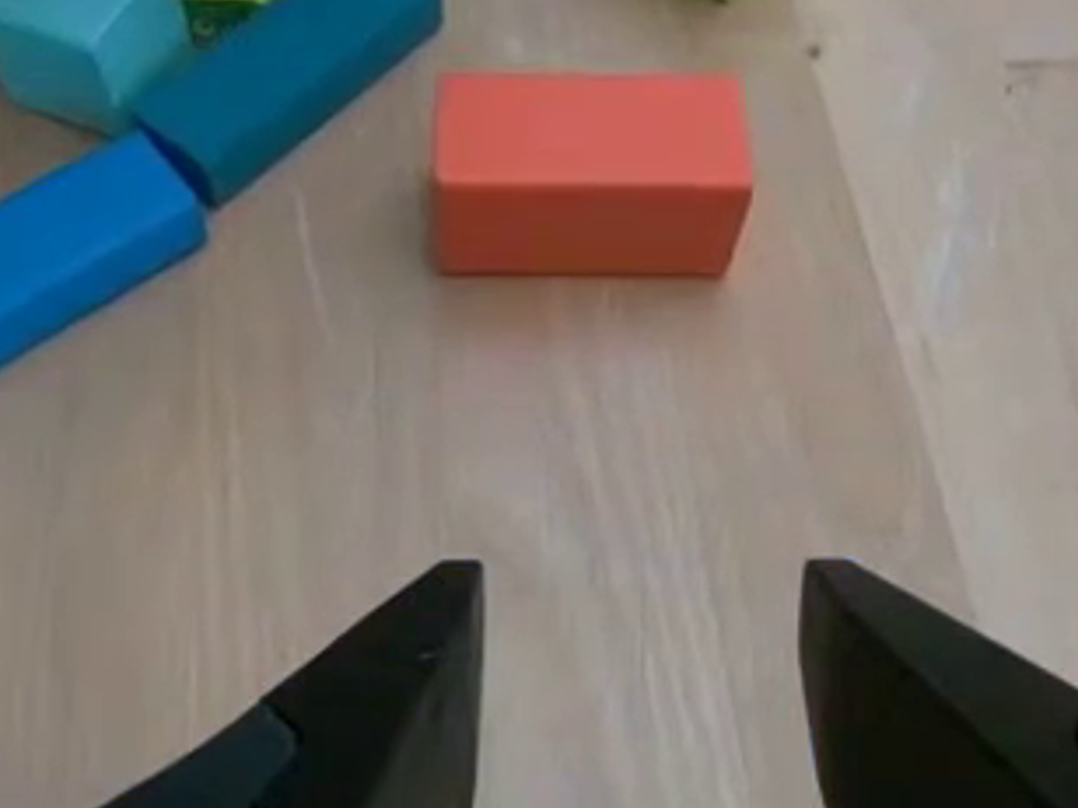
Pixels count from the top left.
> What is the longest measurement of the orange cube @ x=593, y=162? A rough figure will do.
about 59 millimetres
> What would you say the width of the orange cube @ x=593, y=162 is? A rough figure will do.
about 39 millimetres
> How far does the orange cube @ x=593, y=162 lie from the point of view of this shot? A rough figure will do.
about 214 millimetres
